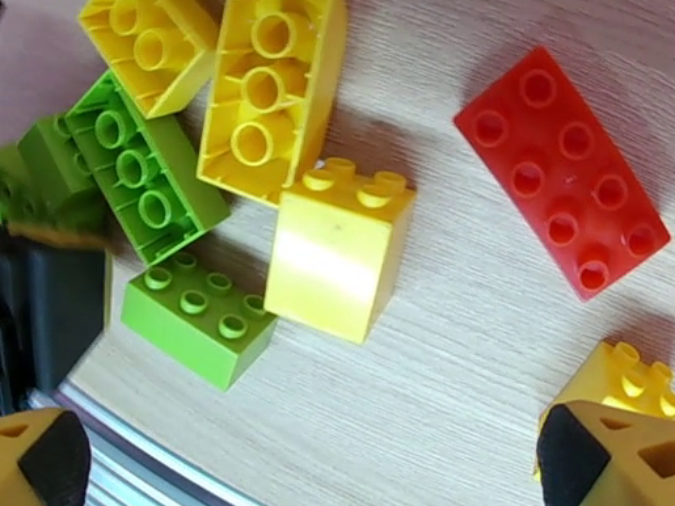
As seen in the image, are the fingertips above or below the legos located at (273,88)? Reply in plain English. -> The fingertips appear below the legos located at (273,88) in the image.
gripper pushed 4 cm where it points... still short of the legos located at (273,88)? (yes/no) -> Yes
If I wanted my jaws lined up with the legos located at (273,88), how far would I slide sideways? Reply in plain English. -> The left/right gap between the gripper fingers and the legos located at (273,88) measures 12 mm to the left.
